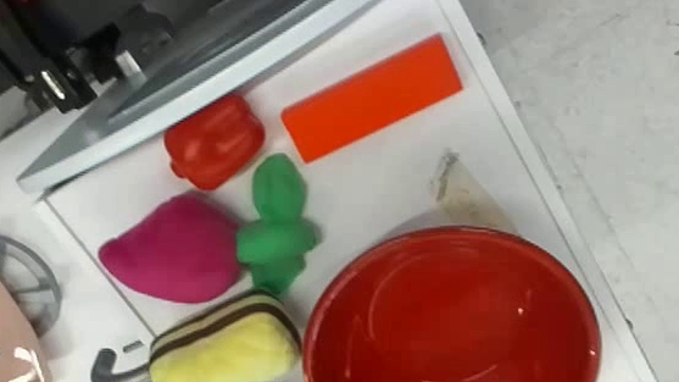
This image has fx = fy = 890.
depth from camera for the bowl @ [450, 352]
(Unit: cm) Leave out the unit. 53.5
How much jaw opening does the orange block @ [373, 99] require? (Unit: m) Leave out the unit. 0.031
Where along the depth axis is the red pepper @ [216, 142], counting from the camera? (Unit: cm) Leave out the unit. 43.6
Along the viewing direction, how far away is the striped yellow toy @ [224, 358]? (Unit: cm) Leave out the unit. 48.6
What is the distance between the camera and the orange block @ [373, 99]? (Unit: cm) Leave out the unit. 45.0
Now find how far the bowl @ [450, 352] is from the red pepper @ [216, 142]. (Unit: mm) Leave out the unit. 190
